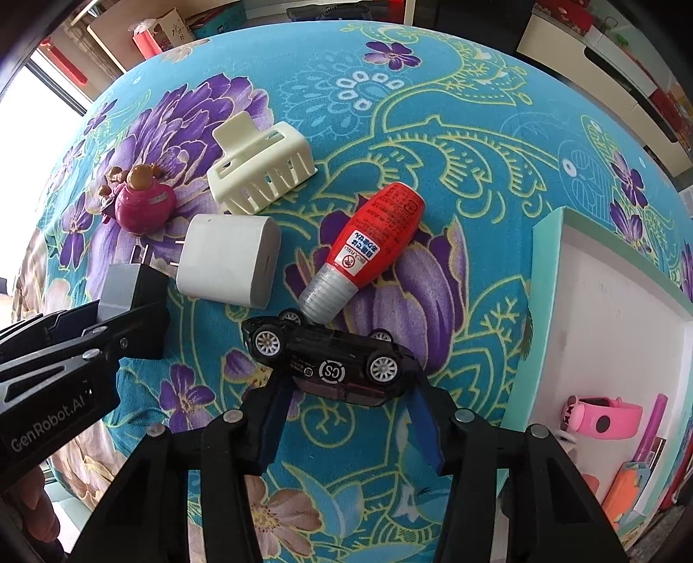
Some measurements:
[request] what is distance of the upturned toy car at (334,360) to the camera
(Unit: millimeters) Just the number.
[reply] 91
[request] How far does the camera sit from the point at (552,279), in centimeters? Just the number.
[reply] 9.2
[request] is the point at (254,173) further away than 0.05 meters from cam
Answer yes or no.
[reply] Yes
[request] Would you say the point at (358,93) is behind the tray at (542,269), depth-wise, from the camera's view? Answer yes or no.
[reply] Yes
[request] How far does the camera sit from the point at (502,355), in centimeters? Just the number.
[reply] 11.7
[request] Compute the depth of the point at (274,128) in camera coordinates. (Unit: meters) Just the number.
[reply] 0.114
